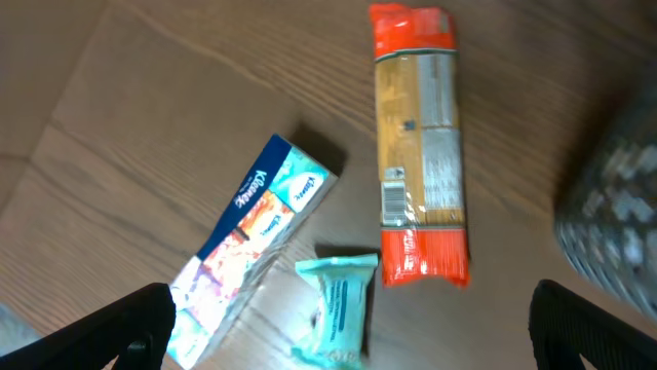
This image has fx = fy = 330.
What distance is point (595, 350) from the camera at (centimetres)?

about 6.7 cm

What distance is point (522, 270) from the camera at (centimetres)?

about 34.6 cm

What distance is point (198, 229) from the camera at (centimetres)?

about 42.1 cm

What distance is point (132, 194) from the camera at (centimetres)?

about 44.3 cm

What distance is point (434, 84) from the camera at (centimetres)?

about 34.3 cm

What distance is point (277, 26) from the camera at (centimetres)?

about 41.7 cm

